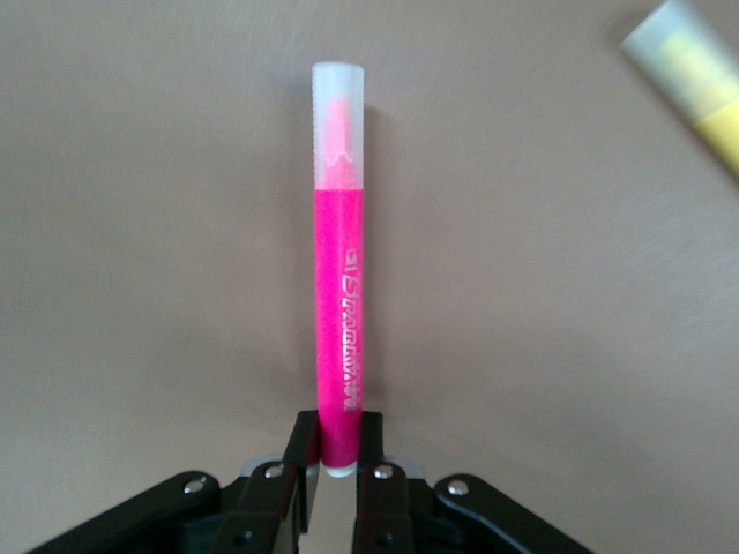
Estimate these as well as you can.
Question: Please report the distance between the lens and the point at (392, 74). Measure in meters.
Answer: The point at (392, 74) sits about 0.147 m away.

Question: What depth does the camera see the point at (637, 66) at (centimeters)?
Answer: Roughly 14.0 cm from the viewpoint.

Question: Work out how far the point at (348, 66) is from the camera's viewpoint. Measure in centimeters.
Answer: 12.5 cm or so.

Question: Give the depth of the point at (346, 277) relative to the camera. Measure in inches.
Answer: Maybe 5.3 in.

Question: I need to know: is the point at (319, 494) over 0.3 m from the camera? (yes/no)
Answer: no

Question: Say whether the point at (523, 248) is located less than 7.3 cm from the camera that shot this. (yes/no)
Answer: no

